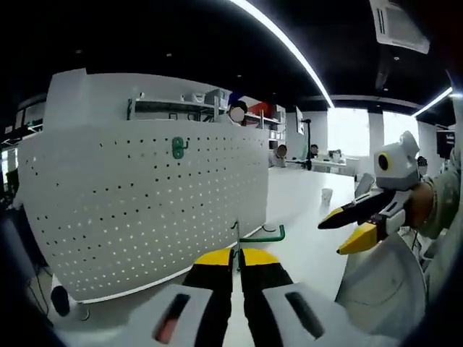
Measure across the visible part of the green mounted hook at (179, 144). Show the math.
Real span: about 4.4 cm
Endpoints: (179, 136), (179, 158)
Apparent span = 158 - 136 = 22 px
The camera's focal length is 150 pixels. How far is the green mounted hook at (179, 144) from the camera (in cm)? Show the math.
Distance from the camera = focal length * real span / apparent span = 150 * 4.4 / 22 = 30.0 cm
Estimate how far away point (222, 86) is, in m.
3.402
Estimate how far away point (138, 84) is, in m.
1.968
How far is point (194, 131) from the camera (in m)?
0.312
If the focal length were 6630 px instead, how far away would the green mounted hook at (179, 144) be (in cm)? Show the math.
Distance from the camera = focal length * real span / apparent span = 6630 * 4.4 / 22 = 1326.0 cm
